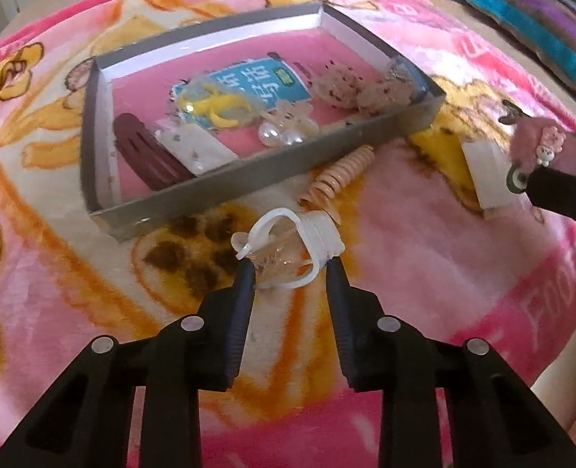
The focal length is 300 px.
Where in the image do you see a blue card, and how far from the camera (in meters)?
(250, 80), 0.267 meters

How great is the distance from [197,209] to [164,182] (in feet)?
0.126

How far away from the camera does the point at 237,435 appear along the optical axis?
13.6 centimetres

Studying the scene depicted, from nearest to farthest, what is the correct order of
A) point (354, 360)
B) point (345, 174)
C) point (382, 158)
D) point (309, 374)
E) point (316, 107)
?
1. point (354, 360)
2. point (309, 374)
3. point (345, 174)
4. point (382, 158)
5. point (316, 107)

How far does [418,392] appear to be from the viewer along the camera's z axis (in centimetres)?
5.8

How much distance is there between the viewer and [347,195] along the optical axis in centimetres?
21.3

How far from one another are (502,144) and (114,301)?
36.6cm

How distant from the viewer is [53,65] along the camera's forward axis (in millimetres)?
297

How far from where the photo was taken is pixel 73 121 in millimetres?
241

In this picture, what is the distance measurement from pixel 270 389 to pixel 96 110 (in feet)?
0.896

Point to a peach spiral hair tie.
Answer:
(338, 178)

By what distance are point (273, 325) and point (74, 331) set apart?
0.131 m

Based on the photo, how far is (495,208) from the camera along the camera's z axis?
20.7 cm

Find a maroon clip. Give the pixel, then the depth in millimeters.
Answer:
(148, 153), 217 millimeters

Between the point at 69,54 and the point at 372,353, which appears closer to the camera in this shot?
the point at 372,353

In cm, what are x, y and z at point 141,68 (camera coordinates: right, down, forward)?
(-17.3, -18.8, 28.1)

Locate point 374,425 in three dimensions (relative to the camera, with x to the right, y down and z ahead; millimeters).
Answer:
(48, 112, 143)

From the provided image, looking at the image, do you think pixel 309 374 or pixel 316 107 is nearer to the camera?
pixel 309 374

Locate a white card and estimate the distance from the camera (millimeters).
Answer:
(487, 173), 212 millimeters

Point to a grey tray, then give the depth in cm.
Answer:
[250,183], 20.1 cm

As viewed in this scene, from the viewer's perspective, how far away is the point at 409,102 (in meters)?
0.211

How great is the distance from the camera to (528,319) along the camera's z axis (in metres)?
0.167
